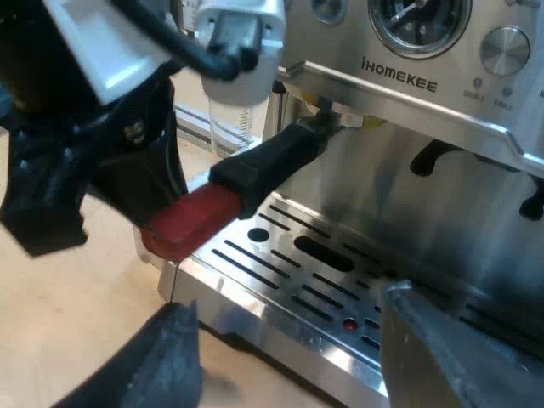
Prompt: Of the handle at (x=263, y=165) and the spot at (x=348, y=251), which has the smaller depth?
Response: The handle at (x=263, y=165)

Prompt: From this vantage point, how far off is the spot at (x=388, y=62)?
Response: 24.7 centimetres

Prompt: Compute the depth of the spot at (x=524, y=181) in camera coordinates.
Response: 35.1 centimetres

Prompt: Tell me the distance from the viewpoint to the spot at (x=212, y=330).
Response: 43.2 centimetres

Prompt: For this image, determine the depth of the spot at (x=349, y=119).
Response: 32.0 centimetres

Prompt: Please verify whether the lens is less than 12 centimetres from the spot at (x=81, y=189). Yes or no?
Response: No

